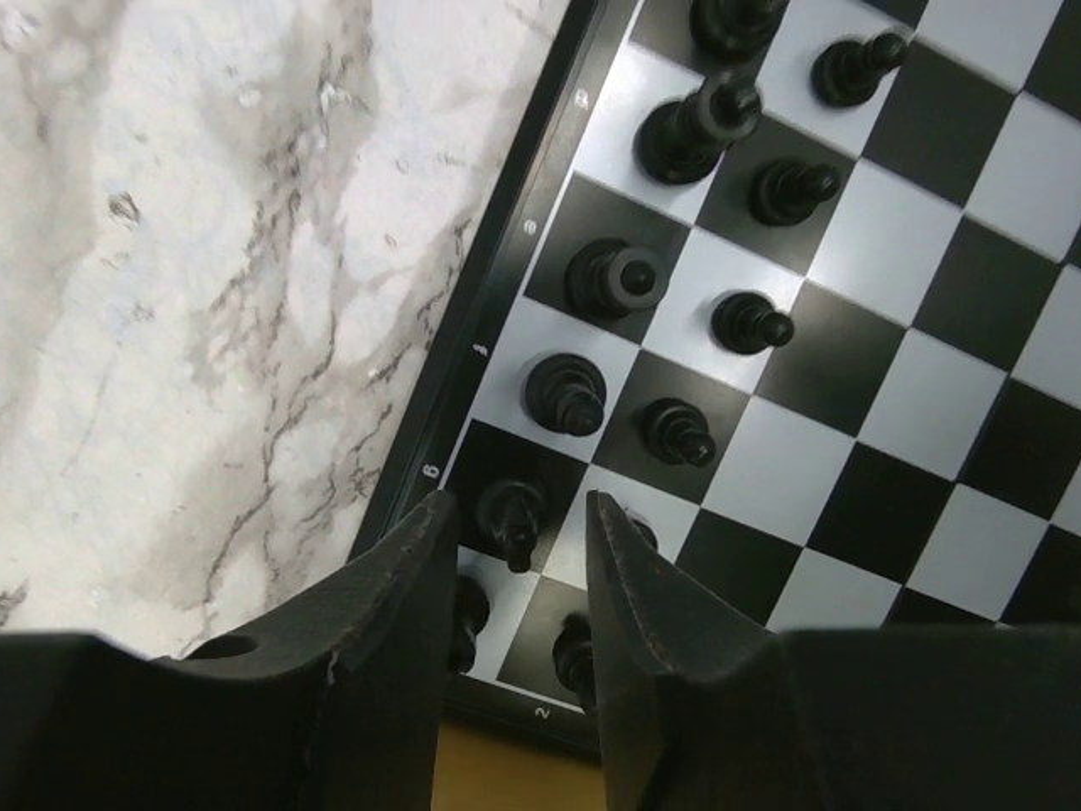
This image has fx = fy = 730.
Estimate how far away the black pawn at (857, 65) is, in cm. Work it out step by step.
Actual span ≈ 1.4 cm
Opposite edges: (836, 44), (877, 85)
Span in the image = √((877 - 836)² + (85 - 44)²) = 58 px
Depth = focal length · actual span / span in the image = 730 · 1.4 / 58 = 17.6 cm
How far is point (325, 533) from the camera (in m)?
0.20
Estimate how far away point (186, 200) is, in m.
0.18
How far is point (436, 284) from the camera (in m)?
0.19
